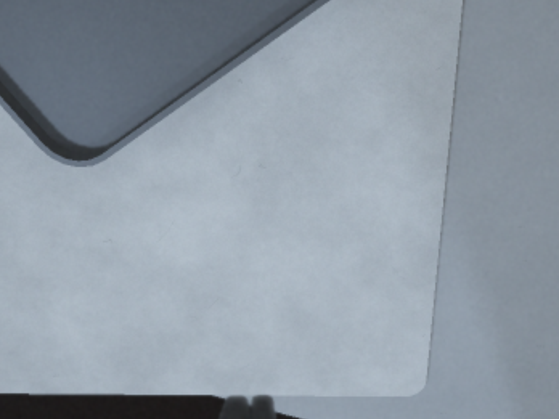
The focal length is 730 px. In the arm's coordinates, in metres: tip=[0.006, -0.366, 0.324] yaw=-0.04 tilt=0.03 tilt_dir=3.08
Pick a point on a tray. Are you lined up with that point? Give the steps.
Tray: at (113, 4)
Going straight down, the gripper lands at: (306, 23)
Offset right in the picture ≈ -0.092 m
Offset up in the picture ≈ 0.010 m
Picture right, in the arm's axes = (cos(yaw), sin(yaw)) = (cos(-0.04), sin(-0.04)) = (0.999, -0.040)
Picture up, in the arm's axes = (-sin(yaw), cos(yaw)) = (0.040, 0.999)
Move = offset right × picture right + offset up × picture up = -0.092 × (0.999, -0.040) + 0.010 × (0.040, 0.999) = (-0.092, 0.014) m
New position = tip + move = (0.006, -0.366) + (-0.092, 0.014) = (-0.086, -0.352) m
Length of the move = √((-0.092)² + 0.014²) = 0.093 m
Lined up (within 0.02 m)? 0.093 ≥ 0.02, so no
